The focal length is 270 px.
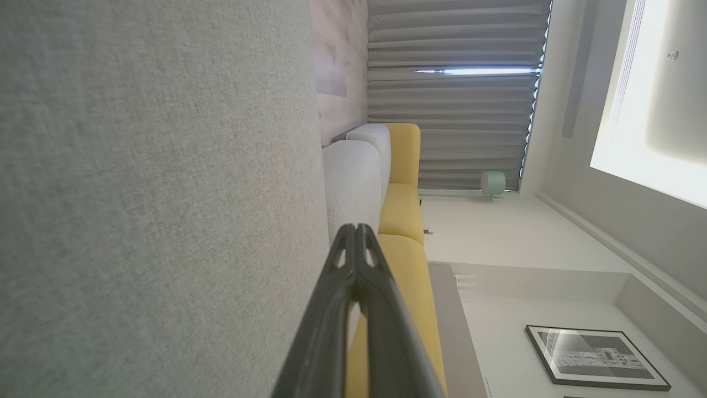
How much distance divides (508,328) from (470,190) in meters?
2.248

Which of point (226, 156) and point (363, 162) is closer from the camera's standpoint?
point (226, 156)

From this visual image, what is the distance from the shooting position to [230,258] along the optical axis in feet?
0.558

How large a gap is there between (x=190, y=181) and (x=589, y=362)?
2.097 metres

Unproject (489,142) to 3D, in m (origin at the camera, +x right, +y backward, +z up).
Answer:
(1.719, -3.393, 0.863)

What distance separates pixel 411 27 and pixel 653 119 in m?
2.469

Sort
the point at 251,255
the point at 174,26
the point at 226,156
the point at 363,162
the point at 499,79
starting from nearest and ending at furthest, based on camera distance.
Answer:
the point at 174,26 → the point at 226,156 → the point at 251,255 → the point at 363,162 → the point at 499,79

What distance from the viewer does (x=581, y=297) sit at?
1915 millimetres

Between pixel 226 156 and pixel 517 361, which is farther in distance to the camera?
pixel 517 361

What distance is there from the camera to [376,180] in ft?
4.241

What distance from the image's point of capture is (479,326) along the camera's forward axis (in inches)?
68.62

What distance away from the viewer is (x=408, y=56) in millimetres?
3182

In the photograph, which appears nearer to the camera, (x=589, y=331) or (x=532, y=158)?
(x=589, y=331)

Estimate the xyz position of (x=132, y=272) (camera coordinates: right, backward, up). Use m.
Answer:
(-0.092, -0.110, -0.026)

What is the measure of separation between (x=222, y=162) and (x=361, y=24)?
320.8cm

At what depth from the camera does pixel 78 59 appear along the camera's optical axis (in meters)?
0.086

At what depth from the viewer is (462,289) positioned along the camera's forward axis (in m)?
2.004

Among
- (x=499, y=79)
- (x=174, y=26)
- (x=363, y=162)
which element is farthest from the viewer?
(x=499, y=79)

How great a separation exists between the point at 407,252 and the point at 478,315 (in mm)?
773

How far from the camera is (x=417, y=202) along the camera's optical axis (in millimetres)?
2418

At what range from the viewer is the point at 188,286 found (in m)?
0.138

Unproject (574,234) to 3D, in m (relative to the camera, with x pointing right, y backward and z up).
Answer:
(1.989, -2.365, -0.215)

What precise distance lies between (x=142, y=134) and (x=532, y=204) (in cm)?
371.4
